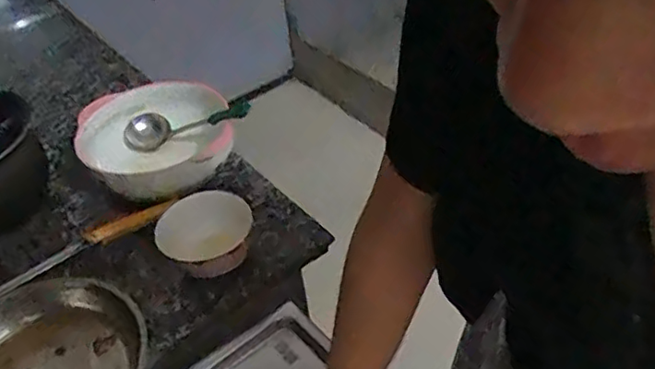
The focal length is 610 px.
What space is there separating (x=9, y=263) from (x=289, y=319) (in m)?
0.373

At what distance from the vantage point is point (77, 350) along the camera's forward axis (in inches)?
25.59

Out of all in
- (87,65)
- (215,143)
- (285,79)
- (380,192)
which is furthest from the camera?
(285,79)

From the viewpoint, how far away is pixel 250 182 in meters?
0.816

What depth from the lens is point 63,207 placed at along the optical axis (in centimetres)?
81.2

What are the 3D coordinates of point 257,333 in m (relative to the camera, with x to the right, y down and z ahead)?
(-0.075, 0.160, 0.654)

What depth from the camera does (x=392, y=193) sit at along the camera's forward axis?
447mm

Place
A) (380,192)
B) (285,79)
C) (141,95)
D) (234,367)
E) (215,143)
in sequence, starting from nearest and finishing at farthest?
1. (380,192)
2. (234,367)
3. (215,143)
4. (141,95)
5. (285,79)

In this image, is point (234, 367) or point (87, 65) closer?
point (234, 367)

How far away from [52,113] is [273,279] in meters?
0.520

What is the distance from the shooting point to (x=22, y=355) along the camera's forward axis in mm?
642

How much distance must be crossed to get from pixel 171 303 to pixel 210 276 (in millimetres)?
53

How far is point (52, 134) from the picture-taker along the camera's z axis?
967 mm

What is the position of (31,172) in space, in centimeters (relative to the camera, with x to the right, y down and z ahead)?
(-44.5, -1.9, 91.6)

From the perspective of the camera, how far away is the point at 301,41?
195.0 cm

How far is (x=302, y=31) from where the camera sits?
196.4 centimetres

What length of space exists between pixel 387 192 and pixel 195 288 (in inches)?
13.03

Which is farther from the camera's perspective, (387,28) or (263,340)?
(387,28)

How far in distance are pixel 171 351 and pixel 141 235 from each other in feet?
0.528

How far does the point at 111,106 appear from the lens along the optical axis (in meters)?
0.849

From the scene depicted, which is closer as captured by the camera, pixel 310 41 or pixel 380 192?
pixel 380 192

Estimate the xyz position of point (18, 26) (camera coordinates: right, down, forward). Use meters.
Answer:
(-0.988, -0.506, 1.946)

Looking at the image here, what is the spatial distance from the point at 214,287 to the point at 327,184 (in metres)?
1.628
